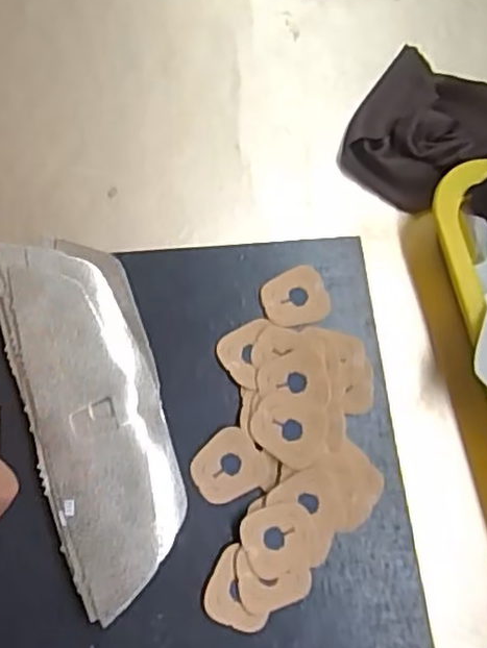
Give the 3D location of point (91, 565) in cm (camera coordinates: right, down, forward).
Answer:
(-7.8, 11.7, 35.9)

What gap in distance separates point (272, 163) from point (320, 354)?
0.458 ft

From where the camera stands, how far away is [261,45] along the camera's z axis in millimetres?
471

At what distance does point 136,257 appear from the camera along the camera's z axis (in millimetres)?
408

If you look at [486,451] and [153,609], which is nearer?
[153,609]

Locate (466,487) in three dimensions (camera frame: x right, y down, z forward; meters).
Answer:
(0.129, 0.091, 0.440)

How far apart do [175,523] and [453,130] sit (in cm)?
30.0

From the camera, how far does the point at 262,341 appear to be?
0.41 m

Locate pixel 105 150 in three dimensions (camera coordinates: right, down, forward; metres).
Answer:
(-0.092, -0.117, 0.436)

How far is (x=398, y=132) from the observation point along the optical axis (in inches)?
17.79

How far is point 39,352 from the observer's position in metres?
0.37

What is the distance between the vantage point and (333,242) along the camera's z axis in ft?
1.41

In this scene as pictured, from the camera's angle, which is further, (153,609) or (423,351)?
(423,351)

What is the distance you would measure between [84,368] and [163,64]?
0.733 feet

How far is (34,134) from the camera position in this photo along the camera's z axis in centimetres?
43.3

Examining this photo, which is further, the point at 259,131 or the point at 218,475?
the point at 259,131

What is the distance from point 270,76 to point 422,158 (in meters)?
0.12

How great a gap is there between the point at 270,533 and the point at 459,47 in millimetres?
349

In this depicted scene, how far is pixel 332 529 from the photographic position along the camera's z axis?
391 mm

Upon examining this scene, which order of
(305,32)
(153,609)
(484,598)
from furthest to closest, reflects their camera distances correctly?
(305,32)
(484,598)
(153,609)

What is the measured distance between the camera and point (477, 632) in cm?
42.4

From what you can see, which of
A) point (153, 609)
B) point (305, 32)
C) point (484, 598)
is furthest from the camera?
point (305, 32)

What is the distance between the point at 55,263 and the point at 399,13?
31.6 cm
